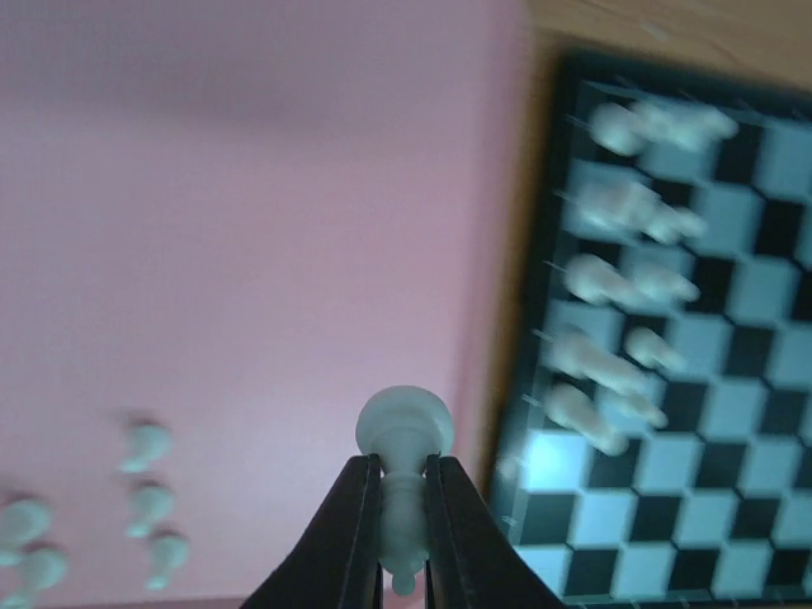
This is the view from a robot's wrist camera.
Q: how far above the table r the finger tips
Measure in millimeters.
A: 136 mm
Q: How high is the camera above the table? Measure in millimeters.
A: 221 mm
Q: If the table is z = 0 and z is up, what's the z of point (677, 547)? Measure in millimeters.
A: 15 mm
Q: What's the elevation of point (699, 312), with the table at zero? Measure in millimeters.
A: 16 mm
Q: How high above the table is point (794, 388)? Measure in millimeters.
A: 16 mm
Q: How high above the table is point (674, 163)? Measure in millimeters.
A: 15 mm
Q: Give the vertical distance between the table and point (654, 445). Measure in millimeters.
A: 15 mm
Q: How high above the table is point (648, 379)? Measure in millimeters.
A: 15 mm
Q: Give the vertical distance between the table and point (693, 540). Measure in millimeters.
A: 15 mm
